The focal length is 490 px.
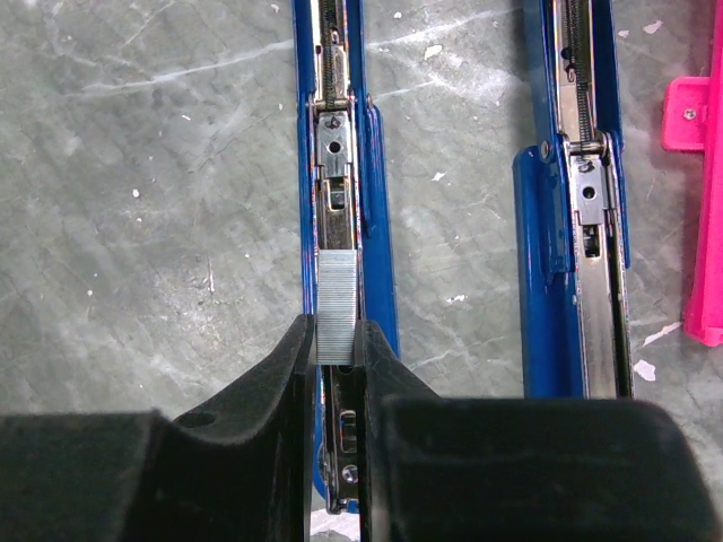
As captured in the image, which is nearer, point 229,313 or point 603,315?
point 603,315

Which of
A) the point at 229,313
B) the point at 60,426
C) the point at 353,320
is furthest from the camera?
the point at 229,313

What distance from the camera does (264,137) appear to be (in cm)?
19.3

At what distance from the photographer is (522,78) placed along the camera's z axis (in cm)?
18.6

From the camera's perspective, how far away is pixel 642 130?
18.2 cm

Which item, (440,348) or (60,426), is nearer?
(60,426)

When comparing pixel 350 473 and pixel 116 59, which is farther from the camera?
pixel 116 59

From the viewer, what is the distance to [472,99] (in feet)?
0.613

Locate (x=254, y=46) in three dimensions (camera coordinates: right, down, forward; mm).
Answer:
(-42, -89, 194)

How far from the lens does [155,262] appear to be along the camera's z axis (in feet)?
0.641

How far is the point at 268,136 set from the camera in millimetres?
193

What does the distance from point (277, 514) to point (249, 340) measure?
0.127 m

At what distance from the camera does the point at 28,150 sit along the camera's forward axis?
7.89 inches

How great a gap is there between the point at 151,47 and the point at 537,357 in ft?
0.633

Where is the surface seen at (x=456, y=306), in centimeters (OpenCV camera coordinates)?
(3.6, 1.3, 18.6)

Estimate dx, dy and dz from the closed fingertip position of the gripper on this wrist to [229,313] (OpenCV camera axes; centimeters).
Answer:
(-4.6, -0.1, 4.4)

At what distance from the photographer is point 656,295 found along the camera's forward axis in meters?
0.181

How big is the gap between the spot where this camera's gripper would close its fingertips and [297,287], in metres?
0.047

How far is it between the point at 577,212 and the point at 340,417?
0.101 m

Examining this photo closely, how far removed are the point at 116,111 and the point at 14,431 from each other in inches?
7.73

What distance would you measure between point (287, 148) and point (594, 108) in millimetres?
111

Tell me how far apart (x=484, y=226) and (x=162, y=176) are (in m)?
0.129

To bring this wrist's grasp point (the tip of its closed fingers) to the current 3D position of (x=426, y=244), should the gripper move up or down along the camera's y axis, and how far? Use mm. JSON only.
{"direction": "up", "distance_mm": 28}

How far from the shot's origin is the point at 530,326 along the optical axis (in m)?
0.178

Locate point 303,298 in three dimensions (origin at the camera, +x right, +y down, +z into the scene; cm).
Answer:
(-2.3, 1.1, 19.1)

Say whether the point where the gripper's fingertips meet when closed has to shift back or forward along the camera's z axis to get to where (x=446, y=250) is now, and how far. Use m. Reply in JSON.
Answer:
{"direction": "forward", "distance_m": 0.038}

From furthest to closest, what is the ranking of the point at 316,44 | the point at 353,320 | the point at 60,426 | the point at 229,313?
1. the point at 229,313
2. the point at 316,44
3. the point at 353,320
4. the point at 60,426
